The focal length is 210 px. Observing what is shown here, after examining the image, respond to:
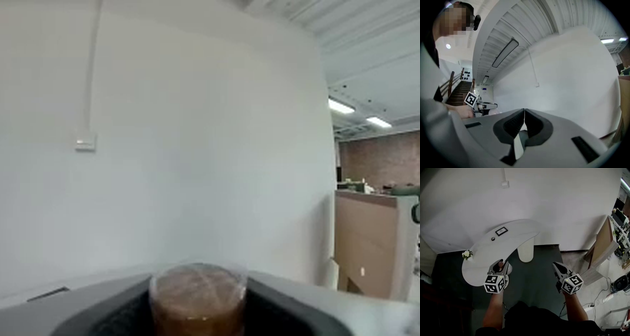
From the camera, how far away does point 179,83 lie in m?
1.10

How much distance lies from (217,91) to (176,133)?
0.39m

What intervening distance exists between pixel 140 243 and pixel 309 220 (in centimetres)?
125.5

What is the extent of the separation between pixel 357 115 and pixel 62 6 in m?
6.05

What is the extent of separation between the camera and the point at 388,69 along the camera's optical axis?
2499mm

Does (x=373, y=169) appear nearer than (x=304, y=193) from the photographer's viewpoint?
No

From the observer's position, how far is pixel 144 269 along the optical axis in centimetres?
93.1

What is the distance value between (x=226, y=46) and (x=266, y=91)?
407 millimetres

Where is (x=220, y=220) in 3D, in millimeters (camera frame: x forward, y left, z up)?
(1160, -59, -290)

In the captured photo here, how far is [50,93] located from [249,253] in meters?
1.34

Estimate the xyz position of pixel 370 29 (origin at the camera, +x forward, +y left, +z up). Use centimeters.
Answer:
(174.8, -169.8, 145.8)

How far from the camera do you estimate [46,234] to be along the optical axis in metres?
0.74

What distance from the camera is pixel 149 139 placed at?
1000mm

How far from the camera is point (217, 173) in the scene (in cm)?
117.7

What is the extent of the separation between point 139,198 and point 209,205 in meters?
0.37

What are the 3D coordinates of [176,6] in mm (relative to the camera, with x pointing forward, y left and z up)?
(1136, 199, 994)

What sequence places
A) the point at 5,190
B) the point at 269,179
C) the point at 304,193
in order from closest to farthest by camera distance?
the point at 5,190 → the point at 269,179 → the point at 304,193

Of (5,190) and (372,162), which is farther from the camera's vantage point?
(372,162)

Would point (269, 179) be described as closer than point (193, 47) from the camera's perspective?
No

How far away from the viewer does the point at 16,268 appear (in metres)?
0.65

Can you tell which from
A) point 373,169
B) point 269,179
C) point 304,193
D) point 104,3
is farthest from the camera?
point 373,169

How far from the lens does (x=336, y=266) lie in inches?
69.19

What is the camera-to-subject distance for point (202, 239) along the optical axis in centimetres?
109.5
